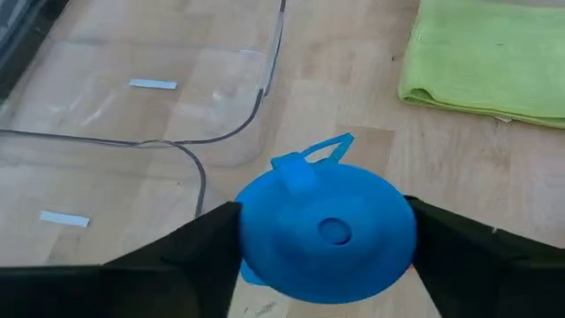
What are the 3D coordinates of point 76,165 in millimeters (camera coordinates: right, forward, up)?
(-180, 244, -2)

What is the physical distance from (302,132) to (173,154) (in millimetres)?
113

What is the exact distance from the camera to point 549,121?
0.779ft

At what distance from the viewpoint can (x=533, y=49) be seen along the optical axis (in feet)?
0.833

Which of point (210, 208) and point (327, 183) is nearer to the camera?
point (327, 183)

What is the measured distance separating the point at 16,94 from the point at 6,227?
12.2 centimetres

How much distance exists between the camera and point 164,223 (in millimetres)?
231

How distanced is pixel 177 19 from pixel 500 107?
0.307 meters

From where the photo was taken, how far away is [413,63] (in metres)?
0.246

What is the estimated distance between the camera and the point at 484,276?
6.3 centimetres

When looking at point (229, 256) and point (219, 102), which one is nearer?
point (229, 256)

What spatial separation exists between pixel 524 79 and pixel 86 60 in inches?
15.80

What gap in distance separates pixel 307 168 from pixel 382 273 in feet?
0.115

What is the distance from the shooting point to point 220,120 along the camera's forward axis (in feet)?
0.833

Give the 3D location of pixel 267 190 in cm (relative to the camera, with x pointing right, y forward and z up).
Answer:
(-0.5, 8.6, -0.8)

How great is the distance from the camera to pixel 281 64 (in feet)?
0.876

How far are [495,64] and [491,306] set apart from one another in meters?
0.264

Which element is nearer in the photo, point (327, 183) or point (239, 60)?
point (327, 183)

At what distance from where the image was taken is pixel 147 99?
0.854 ft

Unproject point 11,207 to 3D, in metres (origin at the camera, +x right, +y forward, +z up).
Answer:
(-0.227, 0.235, -0.036)

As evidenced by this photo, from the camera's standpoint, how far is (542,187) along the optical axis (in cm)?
22.8
